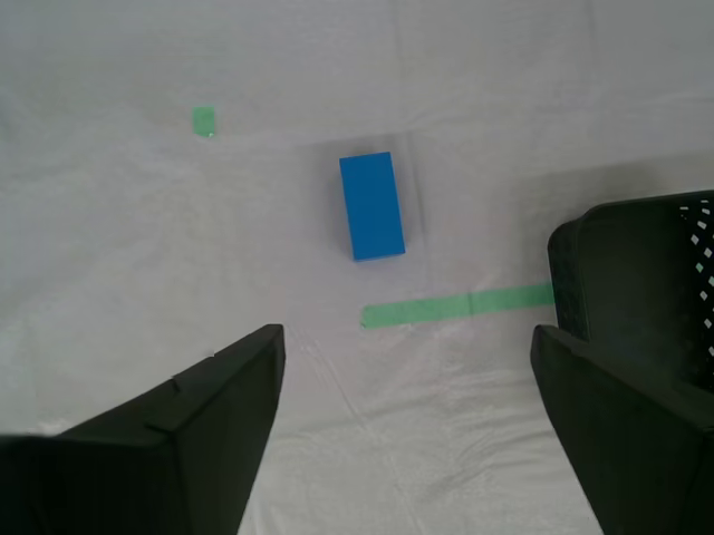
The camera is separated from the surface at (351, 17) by thirty-seven centimetres.
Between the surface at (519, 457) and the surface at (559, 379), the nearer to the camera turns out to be the surface at (559, 379).
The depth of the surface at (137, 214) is thirty-six centimetres.
